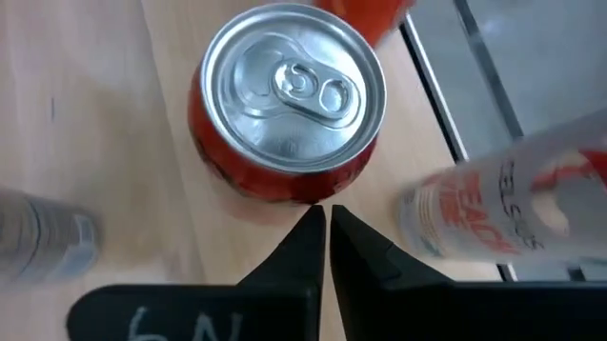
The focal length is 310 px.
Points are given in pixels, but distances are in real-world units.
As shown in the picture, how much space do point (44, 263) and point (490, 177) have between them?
217 mm

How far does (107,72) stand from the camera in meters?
0.243

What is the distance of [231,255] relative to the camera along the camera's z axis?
0.189m

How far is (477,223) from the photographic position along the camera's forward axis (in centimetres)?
14.2

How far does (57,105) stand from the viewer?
0.230m

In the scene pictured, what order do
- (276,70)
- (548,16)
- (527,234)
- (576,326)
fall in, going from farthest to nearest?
(548,16) > (527,234) > (276,70) > (576,326)

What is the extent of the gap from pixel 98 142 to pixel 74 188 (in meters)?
0.037

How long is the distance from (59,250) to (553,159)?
0.229 m

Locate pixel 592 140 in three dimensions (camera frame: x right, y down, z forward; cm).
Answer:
(9.2, -0.9, 9.7)

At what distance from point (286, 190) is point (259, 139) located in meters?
0.018

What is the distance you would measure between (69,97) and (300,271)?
10.18 inches

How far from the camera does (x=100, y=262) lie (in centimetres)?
21.2

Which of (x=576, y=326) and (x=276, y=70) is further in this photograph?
(x=276, y=70)

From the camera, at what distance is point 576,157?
0.100 m

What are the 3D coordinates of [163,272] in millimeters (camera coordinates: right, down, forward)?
(-99, 73, 218)

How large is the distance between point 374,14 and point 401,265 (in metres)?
0.176

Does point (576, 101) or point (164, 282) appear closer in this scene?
point (164, 282)

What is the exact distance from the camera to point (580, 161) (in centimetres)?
9.8

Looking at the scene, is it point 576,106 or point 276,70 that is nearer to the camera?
point 276,70

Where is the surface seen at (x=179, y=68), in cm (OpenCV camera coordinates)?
(-8.5, -7.0, 21.1)

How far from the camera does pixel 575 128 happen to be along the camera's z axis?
0.108 meters

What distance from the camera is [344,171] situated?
0.095 m

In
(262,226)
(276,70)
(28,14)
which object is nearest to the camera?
(276,70)
